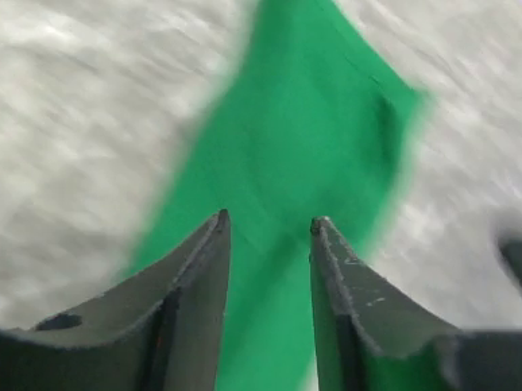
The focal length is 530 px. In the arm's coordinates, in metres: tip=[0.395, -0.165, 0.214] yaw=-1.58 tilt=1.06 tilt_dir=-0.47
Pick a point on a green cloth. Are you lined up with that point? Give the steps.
Green cloth: pixel (302, 140)
Where the gripper would land if it went straight down: (67, 195)
Offset right in the image ≈ 0.168 m
Offset up in the image ≈ 0.040 m
Image right, in the arm's axes = (cos(yaw), sin(yaw)) = (cos(-1.58), sin(-1.58)) = (-0.009, -1.000)
Image up, in the arm's axes = (-sin(yaw), cos(yaw)) = (1.000, -0.009)
Move = offset right × image right + offset up × image up = 0.168 × (-0.009, -1.000) + 0.040 × (1.000, -0.009) = (0.038, -0.168) m
Goal = tip + move = (0.395, -0.165) + (0.038, -0.168) = (0.433, -0.333) m
Length of the move = √(0.038² + (-0.168)²) = 0.172 m
Lined up (within 0.02 m)? 0.172 ≥ 0.02, so no
